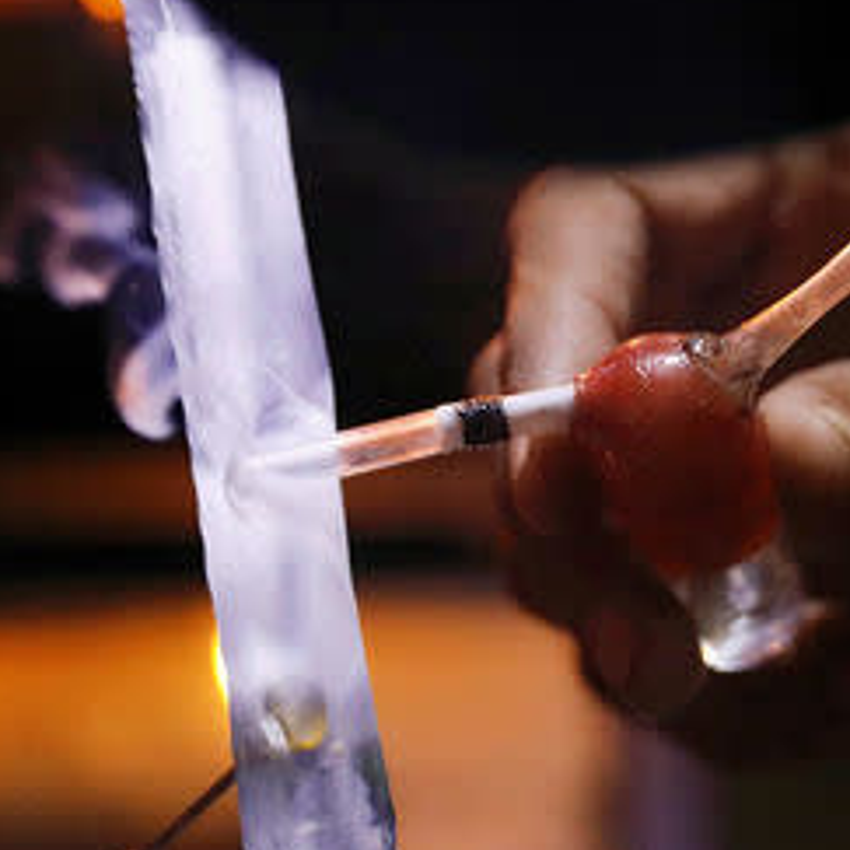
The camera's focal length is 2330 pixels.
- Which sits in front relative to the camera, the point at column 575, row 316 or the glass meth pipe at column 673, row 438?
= glass meth pipe at column 673, row 438
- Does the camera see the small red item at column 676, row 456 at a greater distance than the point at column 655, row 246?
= no
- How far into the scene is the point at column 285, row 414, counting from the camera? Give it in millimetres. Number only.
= 400
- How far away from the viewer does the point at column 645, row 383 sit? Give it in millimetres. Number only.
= 384
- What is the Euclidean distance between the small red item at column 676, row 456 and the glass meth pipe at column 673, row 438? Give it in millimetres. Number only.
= 3
